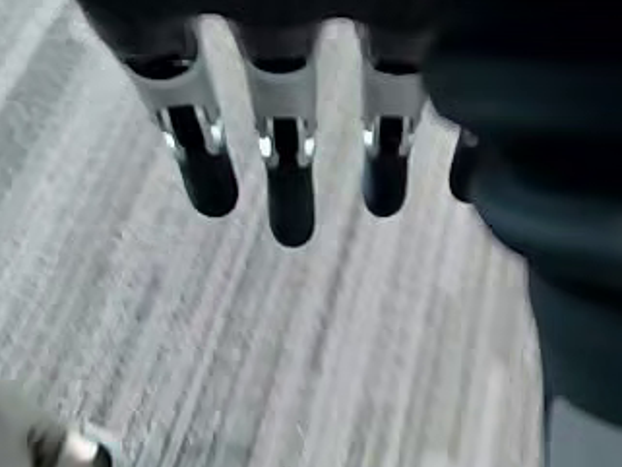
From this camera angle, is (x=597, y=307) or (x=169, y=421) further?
(x=169, y=421)

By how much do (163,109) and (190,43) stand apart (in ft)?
0.088

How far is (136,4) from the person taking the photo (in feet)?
0.270

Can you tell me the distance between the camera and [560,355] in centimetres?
6.3

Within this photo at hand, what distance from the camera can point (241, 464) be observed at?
0.405 meters

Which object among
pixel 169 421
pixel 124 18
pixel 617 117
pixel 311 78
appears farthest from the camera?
pixel 169 421

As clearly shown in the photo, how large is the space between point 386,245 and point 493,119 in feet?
1.561

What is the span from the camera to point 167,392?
415mm

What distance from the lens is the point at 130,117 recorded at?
0.511 m

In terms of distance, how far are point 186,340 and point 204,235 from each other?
8.9 cm

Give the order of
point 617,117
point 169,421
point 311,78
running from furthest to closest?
1. point 169,421
2. point 311,78
3. point 617,117

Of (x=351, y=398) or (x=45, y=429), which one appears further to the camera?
(x=351, y=398)

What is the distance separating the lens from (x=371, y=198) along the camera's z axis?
0.156 meters

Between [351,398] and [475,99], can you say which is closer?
[475,99]

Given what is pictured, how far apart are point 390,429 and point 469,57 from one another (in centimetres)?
42.9

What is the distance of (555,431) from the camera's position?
67 millimetres

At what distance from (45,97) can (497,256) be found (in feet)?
1.341

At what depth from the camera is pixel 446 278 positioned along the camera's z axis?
1.752 ft

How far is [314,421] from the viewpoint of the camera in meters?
0.435

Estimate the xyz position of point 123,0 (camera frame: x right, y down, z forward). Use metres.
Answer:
(-0.023, -0.028, 0.082)

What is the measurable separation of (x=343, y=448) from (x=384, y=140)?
34.4 cm

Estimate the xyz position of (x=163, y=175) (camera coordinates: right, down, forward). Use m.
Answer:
(-0.116, -0.044, 0.496)

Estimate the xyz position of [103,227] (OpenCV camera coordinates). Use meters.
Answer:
(-0.154, -0.002, 0.460)
